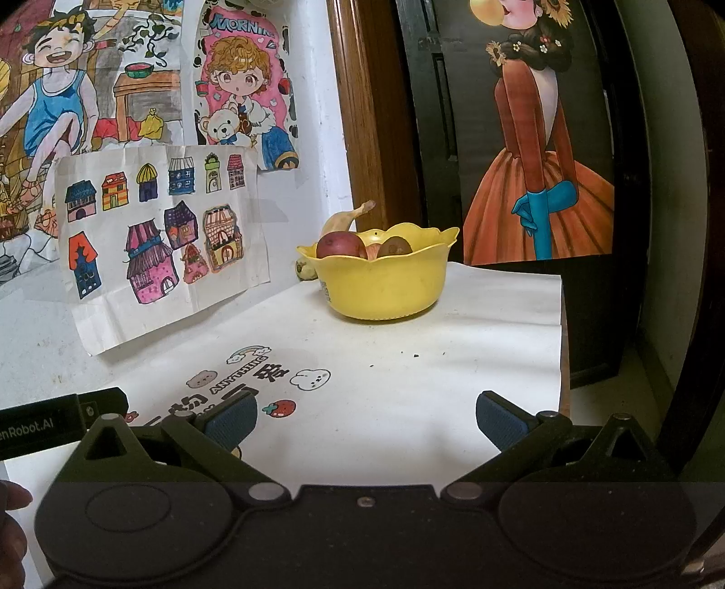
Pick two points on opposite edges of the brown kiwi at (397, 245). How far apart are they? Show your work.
True size: about 3.7 cm
Edge pixels: (380, 247), (409, 244)
Apparent size = sqrt((409 - 380)^2 + (247 - 244)^2) = 29 px
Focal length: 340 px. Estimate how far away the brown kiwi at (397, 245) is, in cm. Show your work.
Distance from the camera = focal length * true size / apparent size = 340 * 3.7 / 29 = 43.4 cm
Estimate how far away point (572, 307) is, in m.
1.033
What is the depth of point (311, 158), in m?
0.698
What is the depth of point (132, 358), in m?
0.386
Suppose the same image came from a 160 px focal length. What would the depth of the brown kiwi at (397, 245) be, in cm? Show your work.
Distance from the camera = focal length * true size / apparent size = 160 * 3.7 / 29 = 20.4 cm
